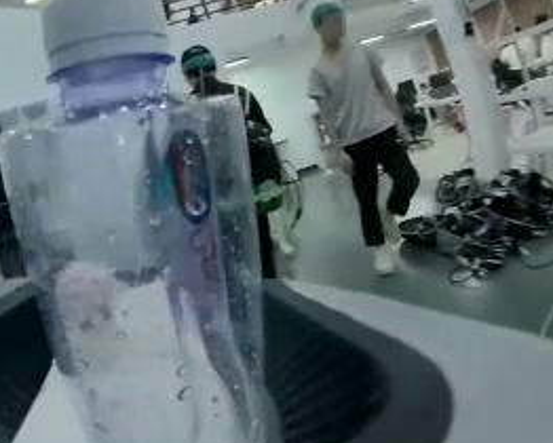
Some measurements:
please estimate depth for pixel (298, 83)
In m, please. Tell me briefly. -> 5.50 metres.
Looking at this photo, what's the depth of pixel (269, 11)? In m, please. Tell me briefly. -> About 3.97 metres from the camera.
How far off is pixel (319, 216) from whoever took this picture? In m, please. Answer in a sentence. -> It's about 3.61 metres away.
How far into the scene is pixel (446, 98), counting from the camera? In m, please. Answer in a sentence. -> That's 5.95 metres.
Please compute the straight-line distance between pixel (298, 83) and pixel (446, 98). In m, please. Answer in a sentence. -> The distance is about 2.92 metres.
